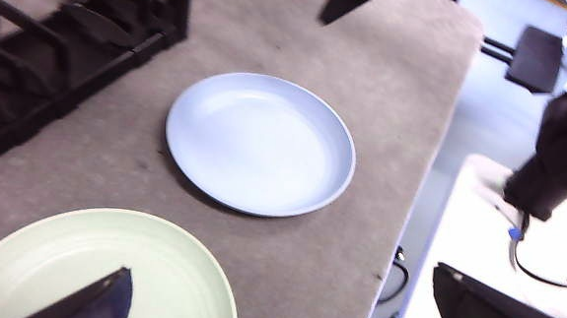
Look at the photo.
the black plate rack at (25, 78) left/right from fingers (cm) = left by 22.6
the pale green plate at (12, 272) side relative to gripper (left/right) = left
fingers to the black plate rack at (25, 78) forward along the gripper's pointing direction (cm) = 29.6
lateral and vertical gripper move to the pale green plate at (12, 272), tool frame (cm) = left by 20.5, down by 10.6
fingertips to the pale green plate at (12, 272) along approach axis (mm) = 191
